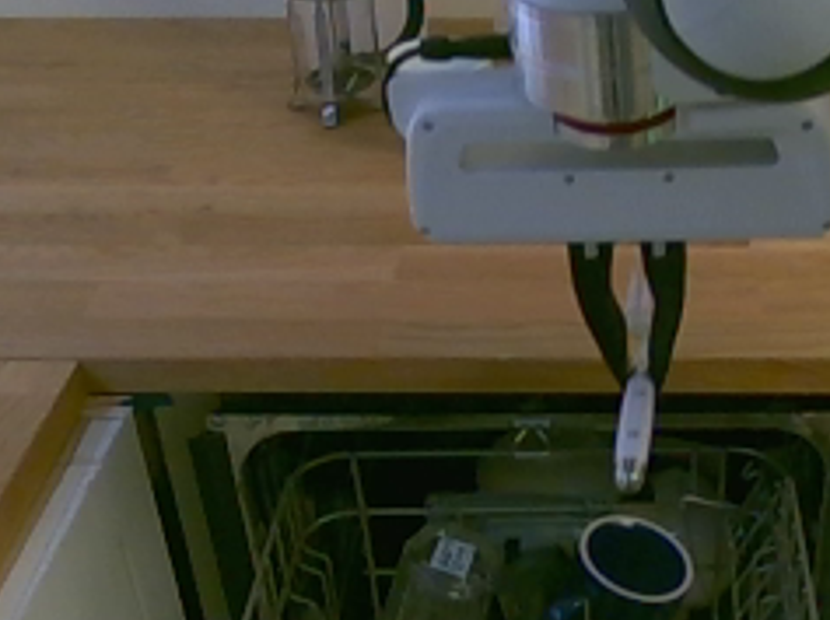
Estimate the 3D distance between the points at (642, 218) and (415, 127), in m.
0.110
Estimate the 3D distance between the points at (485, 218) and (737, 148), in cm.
12.2
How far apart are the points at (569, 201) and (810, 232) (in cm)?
11.1
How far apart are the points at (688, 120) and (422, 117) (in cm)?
11.9
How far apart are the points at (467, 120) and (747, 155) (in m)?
0.125
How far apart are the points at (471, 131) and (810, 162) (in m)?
0.150
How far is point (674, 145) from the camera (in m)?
0.616
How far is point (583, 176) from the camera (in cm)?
63.0
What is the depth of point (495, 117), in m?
0.614
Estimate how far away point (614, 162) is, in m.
0.626
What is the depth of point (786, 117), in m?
0.587
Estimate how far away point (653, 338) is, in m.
0.698
